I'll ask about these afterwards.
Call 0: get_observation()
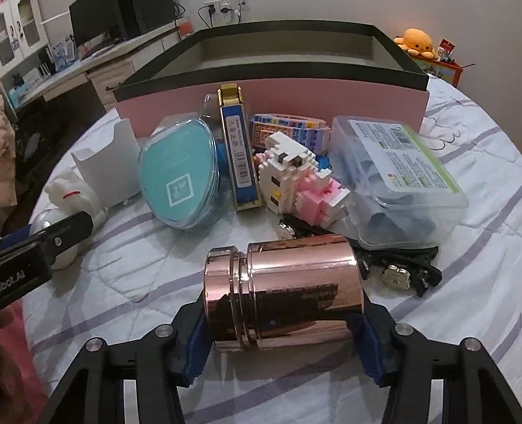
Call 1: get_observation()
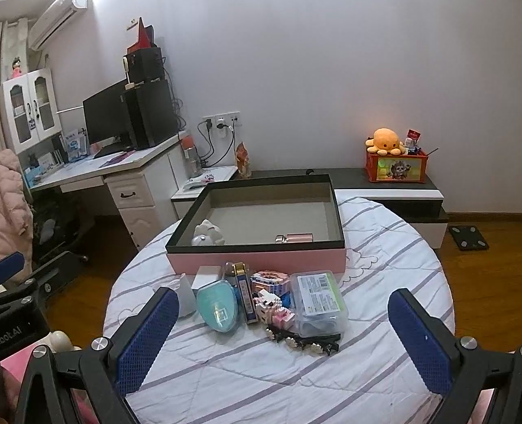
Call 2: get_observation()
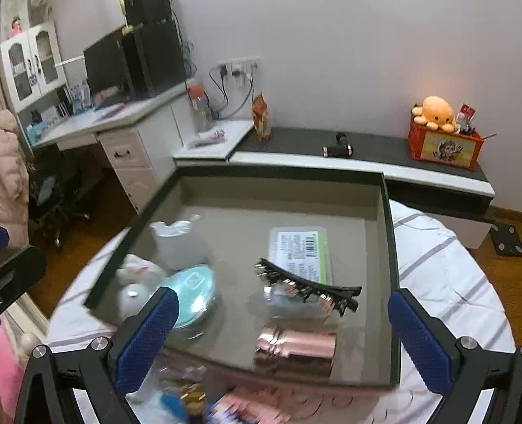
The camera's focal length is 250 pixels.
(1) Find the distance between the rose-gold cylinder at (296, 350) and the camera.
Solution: 15.2 centimetres
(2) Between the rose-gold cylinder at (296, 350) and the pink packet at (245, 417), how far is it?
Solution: 6.5 centimetres
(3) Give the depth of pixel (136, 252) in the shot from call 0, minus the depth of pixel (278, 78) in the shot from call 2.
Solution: -96.1 centimetres
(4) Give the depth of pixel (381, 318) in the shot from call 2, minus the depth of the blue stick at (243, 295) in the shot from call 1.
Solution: -11.4 centimetres
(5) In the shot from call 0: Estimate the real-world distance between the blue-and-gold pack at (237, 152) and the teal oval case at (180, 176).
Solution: 3.6 centimetres
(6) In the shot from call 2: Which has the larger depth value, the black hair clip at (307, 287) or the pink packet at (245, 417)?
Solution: The black hair clip
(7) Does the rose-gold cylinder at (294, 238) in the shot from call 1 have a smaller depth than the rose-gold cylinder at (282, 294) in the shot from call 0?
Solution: No
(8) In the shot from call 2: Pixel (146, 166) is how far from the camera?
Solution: 103.5 centimetres
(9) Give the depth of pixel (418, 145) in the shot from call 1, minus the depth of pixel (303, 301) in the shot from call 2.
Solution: 106.5 centimetres
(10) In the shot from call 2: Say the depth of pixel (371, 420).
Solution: 13.1 centimetres
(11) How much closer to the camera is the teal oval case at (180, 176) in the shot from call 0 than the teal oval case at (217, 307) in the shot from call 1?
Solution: 16.1 centimetres
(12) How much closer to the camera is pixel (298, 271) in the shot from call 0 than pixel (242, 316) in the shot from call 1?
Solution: 22.8 centimetres
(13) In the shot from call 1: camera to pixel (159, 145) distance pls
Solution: 126.4 centimetres
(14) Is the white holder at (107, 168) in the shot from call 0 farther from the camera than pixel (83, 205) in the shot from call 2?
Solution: No
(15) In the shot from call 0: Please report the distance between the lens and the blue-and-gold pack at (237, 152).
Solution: 14.5 centimetres
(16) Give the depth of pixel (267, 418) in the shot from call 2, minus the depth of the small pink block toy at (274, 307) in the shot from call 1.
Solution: -14.9 centimetres
